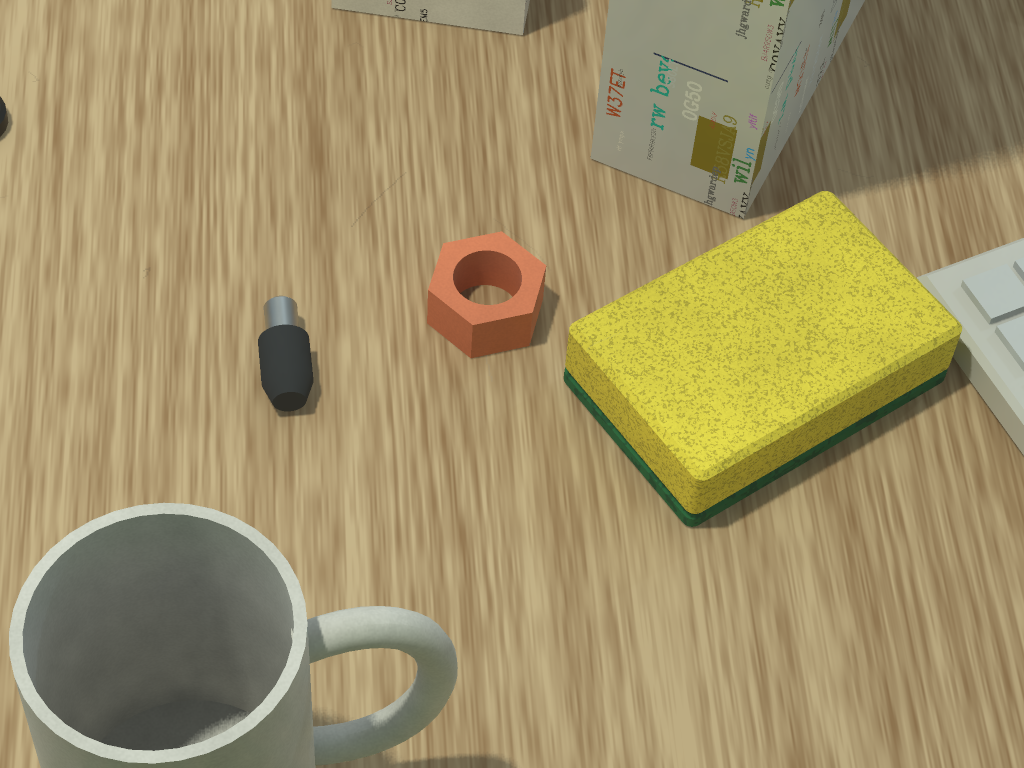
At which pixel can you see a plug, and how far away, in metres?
[285, 356], 0.638 metres

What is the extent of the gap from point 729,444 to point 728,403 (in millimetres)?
14

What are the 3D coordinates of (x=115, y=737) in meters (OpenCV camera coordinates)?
(-0.105, 0.093, 0.577)

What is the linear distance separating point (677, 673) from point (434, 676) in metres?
0.096

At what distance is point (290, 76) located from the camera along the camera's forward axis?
72.2 centimetres

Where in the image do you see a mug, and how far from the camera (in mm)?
(198,651), 562 mm

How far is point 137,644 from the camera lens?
554 mm

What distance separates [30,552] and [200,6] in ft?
0.712

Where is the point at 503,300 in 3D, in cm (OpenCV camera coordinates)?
(-0.3, -2.6, 67.3)

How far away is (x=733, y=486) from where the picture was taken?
623 mm

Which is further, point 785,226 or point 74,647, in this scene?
point 785,226

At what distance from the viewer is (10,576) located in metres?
0.608

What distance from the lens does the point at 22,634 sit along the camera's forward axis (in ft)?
1.601

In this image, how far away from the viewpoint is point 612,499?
63.3cm

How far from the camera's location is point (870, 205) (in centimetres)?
70.2

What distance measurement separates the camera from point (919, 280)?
670mm

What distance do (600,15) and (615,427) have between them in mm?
174

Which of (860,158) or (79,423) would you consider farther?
(860,158)
